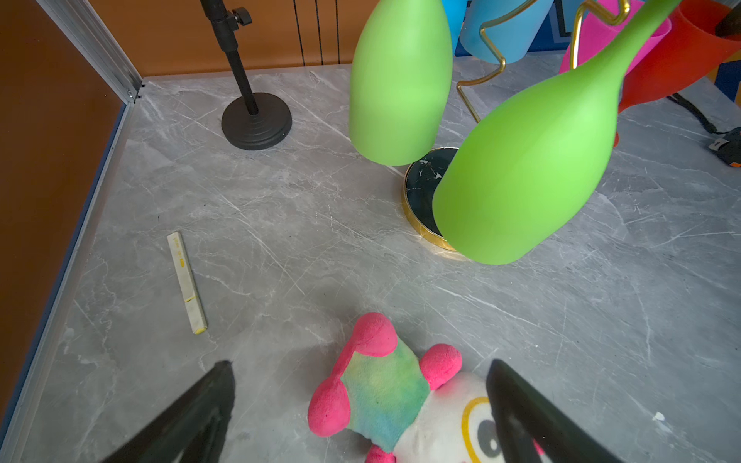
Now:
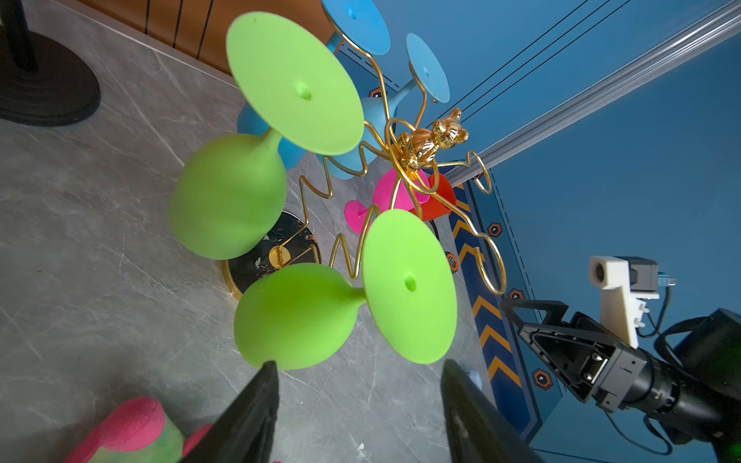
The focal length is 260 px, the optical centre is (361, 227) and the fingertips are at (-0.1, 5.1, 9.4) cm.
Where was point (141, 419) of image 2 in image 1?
[377, 322]
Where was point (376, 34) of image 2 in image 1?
out of view
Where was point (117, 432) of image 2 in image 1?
[362, 331]
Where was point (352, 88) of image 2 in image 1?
out of view
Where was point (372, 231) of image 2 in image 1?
out of view
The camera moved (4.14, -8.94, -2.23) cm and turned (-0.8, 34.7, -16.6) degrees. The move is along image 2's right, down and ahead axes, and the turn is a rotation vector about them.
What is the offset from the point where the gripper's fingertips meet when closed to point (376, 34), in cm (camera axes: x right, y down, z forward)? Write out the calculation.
Match in image 1: out of view, so can't triangulate
Depth ~ 21.6 cm
Right of the camera ~ 1.2 cm
Down from the camera ~ -15.0 cm
From the fingertips = (right, down, depth) - fingertips = (1.2, -15.0, 21.6) - (-0.1, 5.1, 9.4) = (1.3, -20.1, 12.2) cm
Would the fingertips close on that exact spot? no
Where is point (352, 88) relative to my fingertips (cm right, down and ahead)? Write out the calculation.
Match in image 1: out of view, so can't triangulate
Depth ~ 15.7 cm
Right of the camera ~ -0.6 cm
Down from the camera ~ -7.8 cm
From the fingertips = (right, down, depth) - fingertips = (-0.6, -7.8, 15.7) - (-0.1, 5.1, 9.4) = (-0.5, -12.9, 6.3) cm
Would the fingertips close on that exact spot? no
